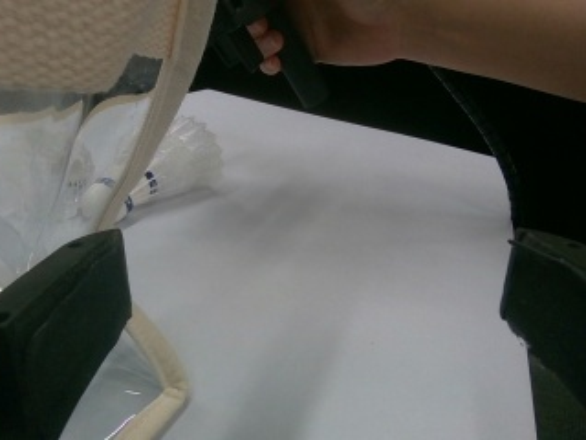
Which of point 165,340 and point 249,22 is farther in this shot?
point 249,22

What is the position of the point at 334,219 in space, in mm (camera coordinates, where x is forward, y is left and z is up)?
(330, -33, 1)

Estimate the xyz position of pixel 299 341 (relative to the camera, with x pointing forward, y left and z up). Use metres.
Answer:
(0.204, -0.003, -0.062)

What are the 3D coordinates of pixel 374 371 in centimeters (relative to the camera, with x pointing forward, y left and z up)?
(19.6, -4.0, -7.4)

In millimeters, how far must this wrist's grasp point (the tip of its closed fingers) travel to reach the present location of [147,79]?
67

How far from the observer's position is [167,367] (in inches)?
6.92

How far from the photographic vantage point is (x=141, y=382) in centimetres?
16.7

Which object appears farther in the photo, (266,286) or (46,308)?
(266,286)

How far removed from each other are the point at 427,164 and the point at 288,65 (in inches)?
10.85

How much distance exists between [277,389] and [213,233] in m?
0.13

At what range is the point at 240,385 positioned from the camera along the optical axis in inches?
6.86

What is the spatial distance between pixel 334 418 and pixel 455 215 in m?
0.26

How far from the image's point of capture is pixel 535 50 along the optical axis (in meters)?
0.28

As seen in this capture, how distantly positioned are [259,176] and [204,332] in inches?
8.08

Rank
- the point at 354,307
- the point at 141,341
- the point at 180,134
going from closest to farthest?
the point at 141,341 → the point at 354,307 → the point at 180,134

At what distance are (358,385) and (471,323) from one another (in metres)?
0.10

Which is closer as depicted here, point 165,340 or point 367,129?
point 165,340

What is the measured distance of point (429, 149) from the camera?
1.836 feet

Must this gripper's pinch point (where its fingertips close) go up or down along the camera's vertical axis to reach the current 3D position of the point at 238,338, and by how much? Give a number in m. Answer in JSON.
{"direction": "down", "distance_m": 0.052}

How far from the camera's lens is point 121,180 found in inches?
5.33

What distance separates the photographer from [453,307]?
0.25 m

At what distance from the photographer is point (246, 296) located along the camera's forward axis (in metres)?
0.23

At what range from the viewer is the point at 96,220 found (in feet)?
0.47

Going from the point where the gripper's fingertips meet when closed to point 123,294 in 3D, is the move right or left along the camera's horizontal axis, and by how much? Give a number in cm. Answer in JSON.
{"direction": "left", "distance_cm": 4.2}

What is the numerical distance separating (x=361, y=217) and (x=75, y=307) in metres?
0.29

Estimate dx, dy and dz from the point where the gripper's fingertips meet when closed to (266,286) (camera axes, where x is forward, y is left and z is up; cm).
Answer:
(12.6, 2.0, -3.3)

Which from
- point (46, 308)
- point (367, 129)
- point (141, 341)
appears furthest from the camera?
point (367, 129)
